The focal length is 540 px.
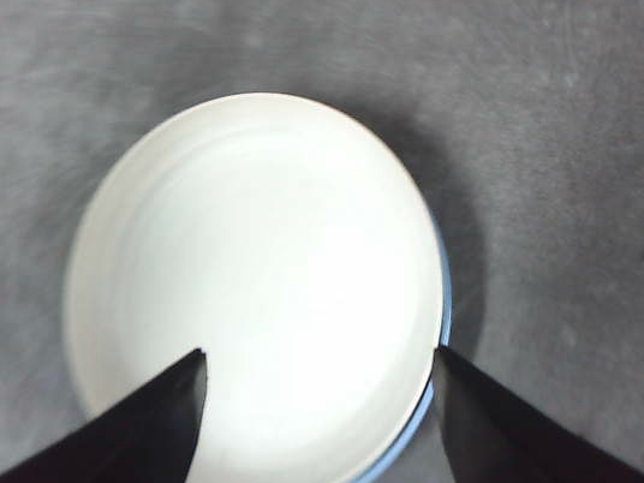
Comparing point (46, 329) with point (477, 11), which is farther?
point (46, 329)

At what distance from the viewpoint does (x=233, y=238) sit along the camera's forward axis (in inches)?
11.77

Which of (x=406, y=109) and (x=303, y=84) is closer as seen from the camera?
(x=406, y=109)

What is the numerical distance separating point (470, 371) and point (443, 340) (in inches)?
4.67

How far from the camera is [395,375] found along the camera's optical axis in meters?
0.24

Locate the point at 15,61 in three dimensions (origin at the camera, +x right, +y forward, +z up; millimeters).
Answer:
(-243, 427, 142)

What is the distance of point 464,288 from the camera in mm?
253

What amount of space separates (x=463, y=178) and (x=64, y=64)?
312 millimetres

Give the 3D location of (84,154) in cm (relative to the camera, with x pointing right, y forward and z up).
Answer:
(-16.3, 37.2, 6.0)

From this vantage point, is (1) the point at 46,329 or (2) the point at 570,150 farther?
(1) the point at 46,329

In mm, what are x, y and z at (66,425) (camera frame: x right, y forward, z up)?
(-153, 326, -110)

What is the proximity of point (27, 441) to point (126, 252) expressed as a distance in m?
0.14

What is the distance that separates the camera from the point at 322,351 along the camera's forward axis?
265mm

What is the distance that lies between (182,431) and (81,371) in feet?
0.69

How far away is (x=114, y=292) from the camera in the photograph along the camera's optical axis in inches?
12.05

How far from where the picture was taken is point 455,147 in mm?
270

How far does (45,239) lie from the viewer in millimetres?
368

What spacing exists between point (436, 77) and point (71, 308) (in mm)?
231

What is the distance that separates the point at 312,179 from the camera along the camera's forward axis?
0.28m

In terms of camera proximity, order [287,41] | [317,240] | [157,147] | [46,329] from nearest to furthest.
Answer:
[317,240], [157,147], [287,41], [46,329]

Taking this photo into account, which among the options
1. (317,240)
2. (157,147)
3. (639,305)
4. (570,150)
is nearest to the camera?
(639,305)

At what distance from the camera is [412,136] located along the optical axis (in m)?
0.28
